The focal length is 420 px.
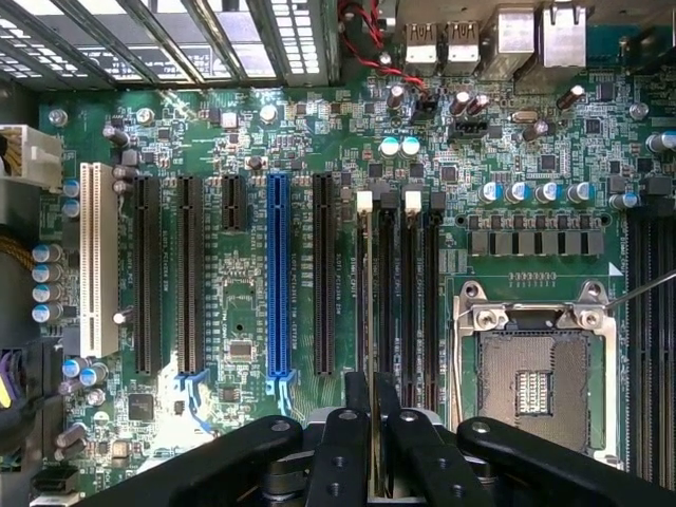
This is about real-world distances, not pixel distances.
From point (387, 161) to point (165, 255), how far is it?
11.3 centimetres

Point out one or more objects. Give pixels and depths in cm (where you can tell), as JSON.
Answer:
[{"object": "ram", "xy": [372, 445]}, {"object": "CPU socket", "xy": [533, 390], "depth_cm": 18.9}]

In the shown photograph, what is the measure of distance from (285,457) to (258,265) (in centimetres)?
11.1

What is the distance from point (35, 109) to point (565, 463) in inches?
9.75

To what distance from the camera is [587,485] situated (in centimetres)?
7.8

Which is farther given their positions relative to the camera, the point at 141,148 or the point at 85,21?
the point at 141,148

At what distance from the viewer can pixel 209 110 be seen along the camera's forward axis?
0.194 metres

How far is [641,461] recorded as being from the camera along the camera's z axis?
18.8 cm

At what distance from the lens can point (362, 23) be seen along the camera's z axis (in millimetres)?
167

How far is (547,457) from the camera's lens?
8.7 cm

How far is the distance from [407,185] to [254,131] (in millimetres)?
76

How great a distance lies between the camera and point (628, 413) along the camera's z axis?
19.0 centimetres

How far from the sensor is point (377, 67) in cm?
17.7

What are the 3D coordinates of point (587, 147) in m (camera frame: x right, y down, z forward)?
(0.116, -0.051, 0.190)

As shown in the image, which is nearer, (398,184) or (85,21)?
(85,21)

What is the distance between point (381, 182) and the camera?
19.0 cm

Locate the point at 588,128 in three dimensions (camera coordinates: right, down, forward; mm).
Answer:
(116, -60, 190)
